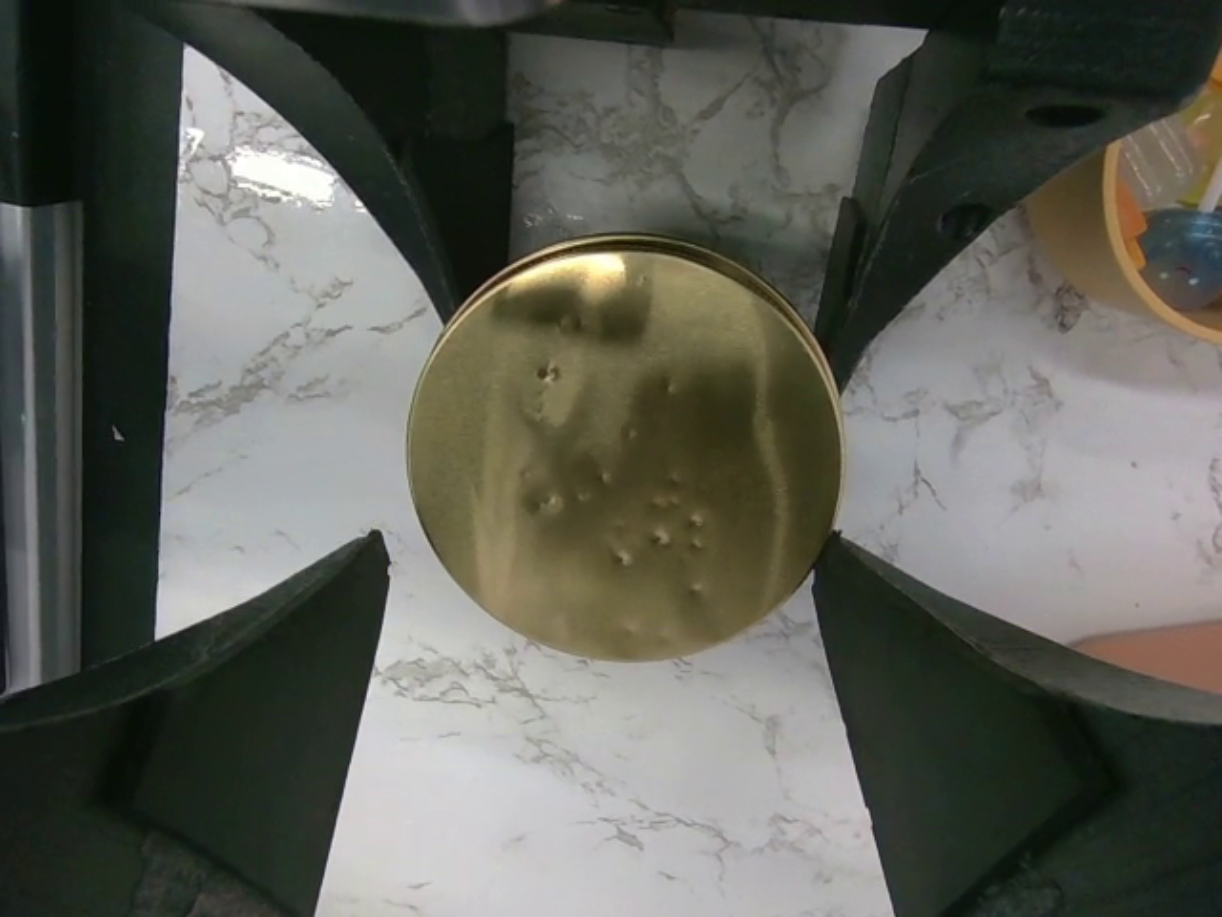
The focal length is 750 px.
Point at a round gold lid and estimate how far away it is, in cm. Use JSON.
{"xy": [625, 434], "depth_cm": 13.6}
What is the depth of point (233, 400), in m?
0.21
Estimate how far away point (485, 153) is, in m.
0.17
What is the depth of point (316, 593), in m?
0.12
